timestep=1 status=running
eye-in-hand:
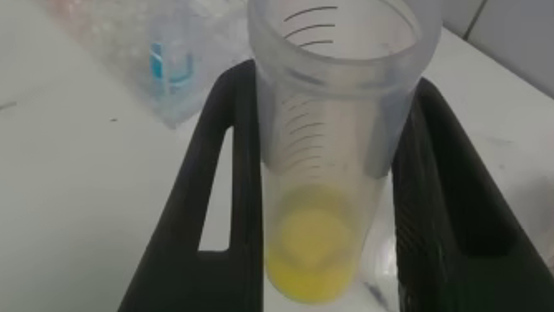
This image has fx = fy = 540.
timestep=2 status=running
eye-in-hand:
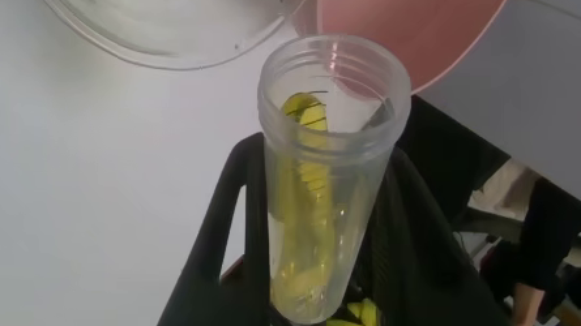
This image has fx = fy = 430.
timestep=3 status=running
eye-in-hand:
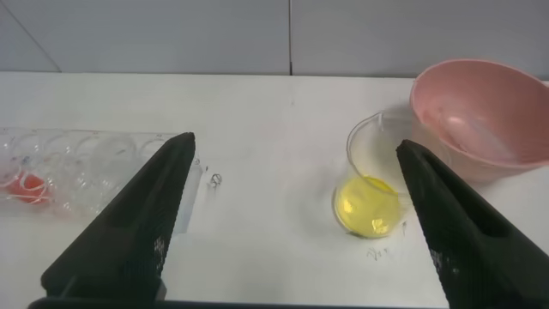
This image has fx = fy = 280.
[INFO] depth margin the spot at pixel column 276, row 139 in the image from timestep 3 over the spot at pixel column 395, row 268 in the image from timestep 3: 0.099 m
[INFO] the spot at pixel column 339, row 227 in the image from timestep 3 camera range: 0.298 m
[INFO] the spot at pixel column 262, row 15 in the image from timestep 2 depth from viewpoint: 0.245 m
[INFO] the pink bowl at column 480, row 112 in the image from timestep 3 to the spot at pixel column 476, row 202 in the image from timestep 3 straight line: 0.330 m
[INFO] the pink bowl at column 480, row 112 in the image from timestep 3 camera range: 0.341 m
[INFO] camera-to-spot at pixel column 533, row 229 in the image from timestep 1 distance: 0.391 m
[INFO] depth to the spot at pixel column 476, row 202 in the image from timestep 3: 0.084 m
